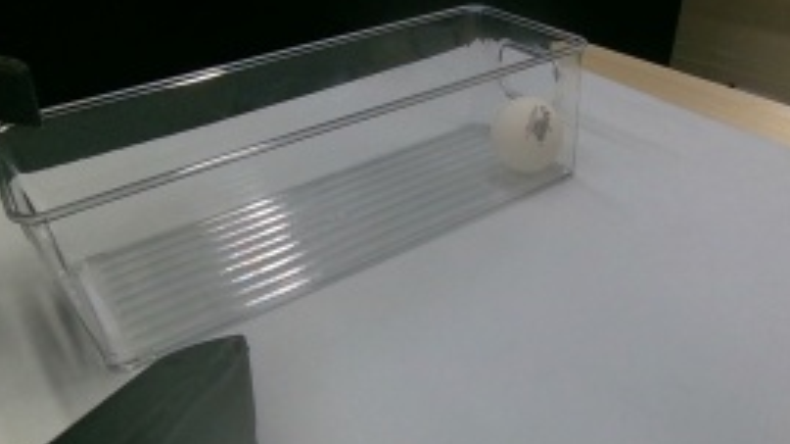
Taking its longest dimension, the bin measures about 24.6 centimetres.
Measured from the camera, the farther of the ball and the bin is the ball.
